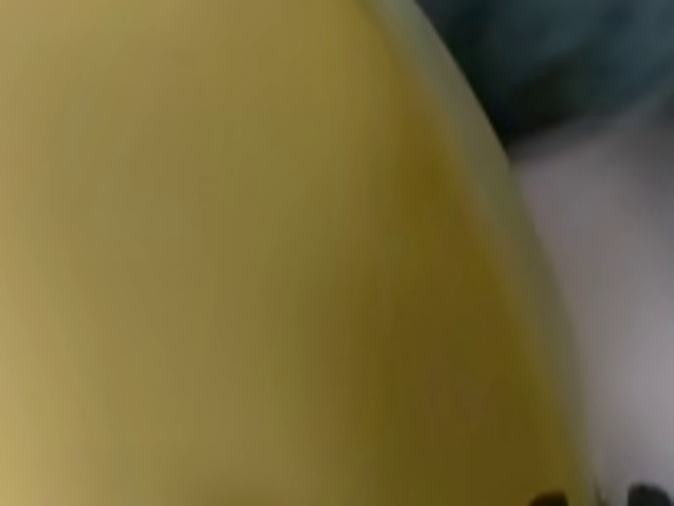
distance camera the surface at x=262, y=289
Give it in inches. The camera is 5.0 in from the surface at x=262, y=289.
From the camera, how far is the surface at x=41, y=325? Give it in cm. 14.2 cm.
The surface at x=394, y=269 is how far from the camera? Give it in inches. Around 4.6 in.
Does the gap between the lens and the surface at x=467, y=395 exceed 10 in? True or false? false
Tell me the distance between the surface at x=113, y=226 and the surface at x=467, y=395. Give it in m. 0.049 m
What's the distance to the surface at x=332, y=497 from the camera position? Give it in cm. Estimated at 12.4 cm.
